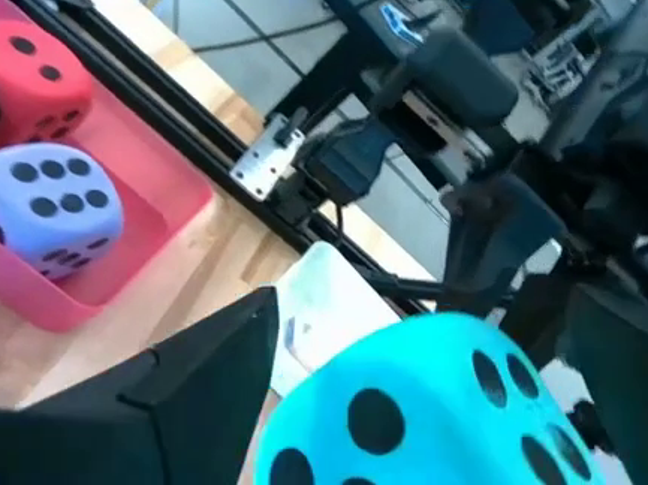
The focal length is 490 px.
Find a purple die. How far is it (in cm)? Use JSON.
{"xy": [35, 192], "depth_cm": 33.2}
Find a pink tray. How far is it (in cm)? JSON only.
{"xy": [163, 190], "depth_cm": 50.9}
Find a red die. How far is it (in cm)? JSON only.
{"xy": [35, 75], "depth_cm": 38.0}
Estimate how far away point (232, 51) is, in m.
2.389
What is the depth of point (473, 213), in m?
0.199
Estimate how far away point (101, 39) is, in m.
0.562
